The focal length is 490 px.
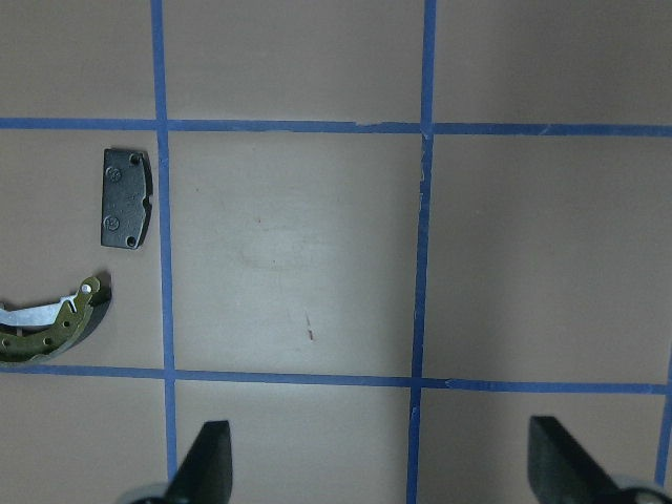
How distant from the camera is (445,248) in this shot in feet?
1.473

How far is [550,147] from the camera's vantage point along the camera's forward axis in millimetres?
431

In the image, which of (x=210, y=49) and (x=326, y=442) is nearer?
(x=210, y=49)

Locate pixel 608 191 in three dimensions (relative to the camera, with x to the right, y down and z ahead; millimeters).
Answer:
(235, -53, 436)

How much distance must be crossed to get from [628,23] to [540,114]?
0.331 feet

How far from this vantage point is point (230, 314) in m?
0.465

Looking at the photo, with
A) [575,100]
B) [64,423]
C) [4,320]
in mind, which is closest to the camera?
[575,100]

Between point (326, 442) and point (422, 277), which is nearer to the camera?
point (422, 277)

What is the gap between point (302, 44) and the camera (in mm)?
421

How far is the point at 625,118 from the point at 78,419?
0.584 meters

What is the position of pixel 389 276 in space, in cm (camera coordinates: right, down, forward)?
(4.1, 2.3, 45.5)

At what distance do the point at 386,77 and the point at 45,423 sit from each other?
46.9 centimetres

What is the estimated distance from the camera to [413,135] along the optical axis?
432 mm

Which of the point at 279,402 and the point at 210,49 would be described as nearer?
the point at 210,49

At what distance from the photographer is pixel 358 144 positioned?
435 millimetres

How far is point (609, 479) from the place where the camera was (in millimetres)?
106

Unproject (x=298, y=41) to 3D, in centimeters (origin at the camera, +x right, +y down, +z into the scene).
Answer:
(-3.9, -18.0, 42.0)

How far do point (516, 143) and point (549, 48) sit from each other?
0.082 meters

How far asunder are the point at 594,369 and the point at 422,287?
0.598 ft

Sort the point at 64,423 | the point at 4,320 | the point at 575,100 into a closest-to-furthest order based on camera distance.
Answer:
the point at 575,100 < the point at 4,320 < the point at 64,423

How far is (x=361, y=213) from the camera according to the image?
44.6cm

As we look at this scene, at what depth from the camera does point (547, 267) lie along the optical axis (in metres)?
0.449

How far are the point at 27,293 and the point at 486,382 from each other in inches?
17.53
